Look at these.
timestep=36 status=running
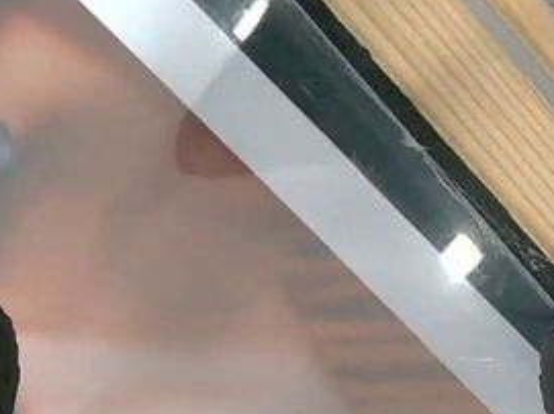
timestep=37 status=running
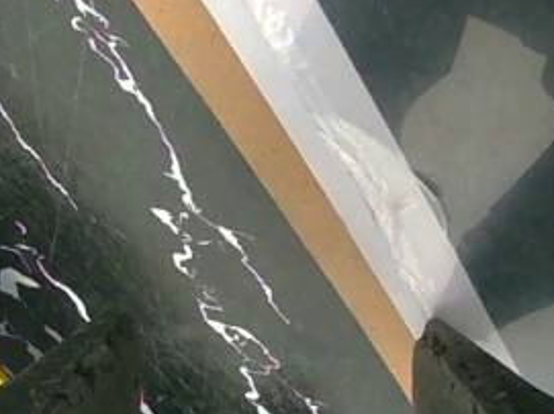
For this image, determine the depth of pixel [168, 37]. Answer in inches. ~5in.
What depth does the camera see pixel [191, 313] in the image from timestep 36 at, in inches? ~7in.
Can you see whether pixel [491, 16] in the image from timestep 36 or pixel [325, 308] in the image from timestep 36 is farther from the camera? Pixel [325, 308] in the image from timestep 36.
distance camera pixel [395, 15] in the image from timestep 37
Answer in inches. ~4in.
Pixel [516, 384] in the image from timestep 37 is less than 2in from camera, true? No.
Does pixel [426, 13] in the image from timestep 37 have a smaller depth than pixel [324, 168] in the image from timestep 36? Yes.
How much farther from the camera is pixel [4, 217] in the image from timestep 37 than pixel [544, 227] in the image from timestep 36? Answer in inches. 2in.
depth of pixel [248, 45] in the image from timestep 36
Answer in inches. ~6in.
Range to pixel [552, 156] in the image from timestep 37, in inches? ~4in.
